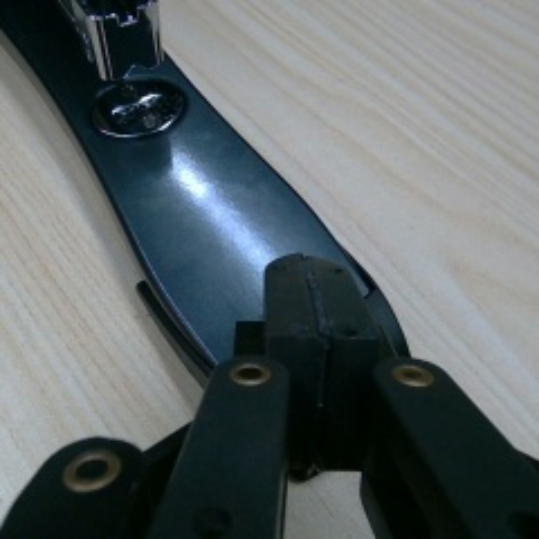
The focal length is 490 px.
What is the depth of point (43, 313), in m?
0.126
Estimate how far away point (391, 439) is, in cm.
6.5
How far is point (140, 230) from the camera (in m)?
0.125
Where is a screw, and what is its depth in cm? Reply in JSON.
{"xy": [138, 108], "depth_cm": 14.7}
